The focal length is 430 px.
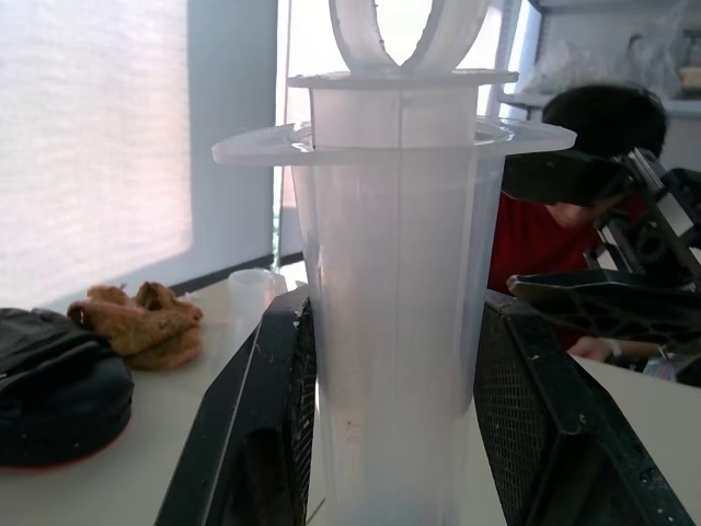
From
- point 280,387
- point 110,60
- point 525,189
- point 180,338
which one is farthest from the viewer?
point 110,60

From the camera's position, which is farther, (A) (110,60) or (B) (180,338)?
(A) (110,60)

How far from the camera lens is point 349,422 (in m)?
0.092

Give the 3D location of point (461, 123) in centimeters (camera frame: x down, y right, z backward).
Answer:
(-2.2, 1.7, -6.6)

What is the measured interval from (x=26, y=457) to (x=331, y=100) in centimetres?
43.7

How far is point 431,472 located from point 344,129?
7.6cm

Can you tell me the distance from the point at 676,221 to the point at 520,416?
0.456 feet

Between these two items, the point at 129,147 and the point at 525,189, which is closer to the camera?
the point at 525,189

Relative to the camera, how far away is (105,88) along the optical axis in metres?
0.734

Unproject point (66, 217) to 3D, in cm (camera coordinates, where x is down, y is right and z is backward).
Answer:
(-8.1, -48.4, -73.0)

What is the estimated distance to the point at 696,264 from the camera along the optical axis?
0.494 feet

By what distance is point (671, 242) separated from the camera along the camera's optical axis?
16.0 cm

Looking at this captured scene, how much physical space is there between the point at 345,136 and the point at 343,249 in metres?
0.019

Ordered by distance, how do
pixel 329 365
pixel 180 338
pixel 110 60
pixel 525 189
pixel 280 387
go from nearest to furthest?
pixel 280 387 → pixel 329 365 → pixel 525 189 → pixel 180 338 → pixel 110 60

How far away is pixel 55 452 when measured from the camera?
365 mm

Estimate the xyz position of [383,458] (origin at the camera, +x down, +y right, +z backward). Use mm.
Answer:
(42, 7, -94)

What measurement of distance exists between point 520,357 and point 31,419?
43.0cm

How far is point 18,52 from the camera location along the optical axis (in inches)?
24.11

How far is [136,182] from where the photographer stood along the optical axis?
2.683 feet

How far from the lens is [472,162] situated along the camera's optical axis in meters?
0.068

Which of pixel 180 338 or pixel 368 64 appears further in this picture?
pixel 180 338

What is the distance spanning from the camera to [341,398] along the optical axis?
0.296 ft

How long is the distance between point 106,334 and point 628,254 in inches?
19.29
